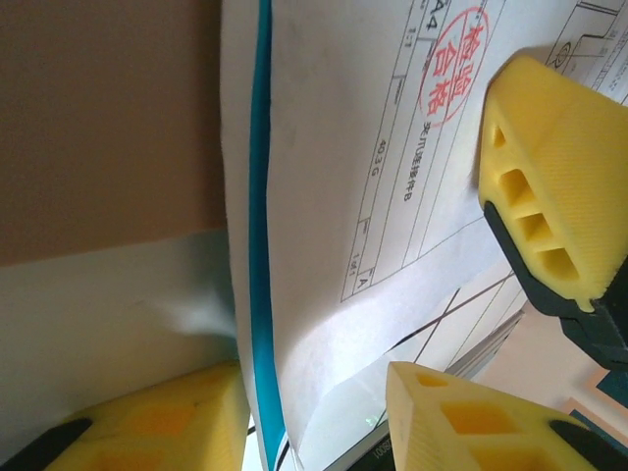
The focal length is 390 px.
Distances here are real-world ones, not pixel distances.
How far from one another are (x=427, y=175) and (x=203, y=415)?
0.08 meters

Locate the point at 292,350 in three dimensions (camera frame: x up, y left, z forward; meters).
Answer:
(-0.032, 0.005, 0.109)

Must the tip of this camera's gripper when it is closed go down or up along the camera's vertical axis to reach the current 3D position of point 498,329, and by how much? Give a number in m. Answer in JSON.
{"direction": "down", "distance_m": 0.067}

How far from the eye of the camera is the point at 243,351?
86 millimetres

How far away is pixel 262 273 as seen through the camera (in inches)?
3.13

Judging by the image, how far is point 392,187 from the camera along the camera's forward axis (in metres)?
0.10

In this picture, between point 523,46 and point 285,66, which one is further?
point 523,46

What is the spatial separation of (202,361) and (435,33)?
8.3cm

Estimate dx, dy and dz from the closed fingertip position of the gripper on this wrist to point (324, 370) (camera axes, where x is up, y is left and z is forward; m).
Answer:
(-0.012, -0.003, 0.041)

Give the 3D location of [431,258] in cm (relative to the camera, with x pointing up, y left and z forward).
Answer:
(-0.8, -4.5, 14.6)

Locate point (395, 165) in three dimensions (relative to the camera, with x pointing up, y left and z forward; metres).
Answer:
(0.017, -0.020, 0.092)

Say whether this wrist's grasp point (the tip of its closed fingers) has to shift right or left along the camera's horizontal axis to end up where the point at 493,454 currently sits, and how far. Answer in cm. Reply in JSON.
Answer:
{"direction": "right", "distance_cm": 2.6}

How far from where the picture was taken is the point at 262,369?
0.09 metres

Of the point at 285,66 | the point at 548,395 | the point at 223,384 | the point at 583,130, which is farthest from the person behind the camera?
the point at 548,395

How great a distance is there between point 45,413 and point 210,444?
29 millimetres

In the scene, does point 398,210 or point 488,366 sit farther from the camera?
point 488,366

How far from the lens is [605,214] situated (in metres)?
0.10

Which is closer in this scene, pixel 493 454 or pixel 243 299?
pixel 493 454

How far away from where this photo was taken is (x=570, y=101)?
101mm

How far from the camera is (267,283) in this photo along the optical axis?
82 millimetres

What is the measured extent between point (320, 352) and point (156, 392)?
6.0cm

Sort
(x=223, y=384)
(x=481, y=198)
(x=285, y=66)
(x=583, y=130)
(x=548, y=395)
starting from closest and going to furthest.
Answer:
1. (x=285, y=66)
2. (x=223, y=384)
3. (x=583, y=130)
4. (x=481, y=198)
5. (x=548, y=395)

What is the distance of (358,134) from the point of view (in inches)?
3.02

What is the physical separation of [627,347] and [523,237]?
36 millimetres

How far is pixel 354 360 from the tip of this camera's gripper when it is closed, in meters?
0.06

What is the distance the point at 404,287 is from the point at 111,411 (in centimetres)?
10.4

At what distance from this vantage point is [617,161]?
100 mm
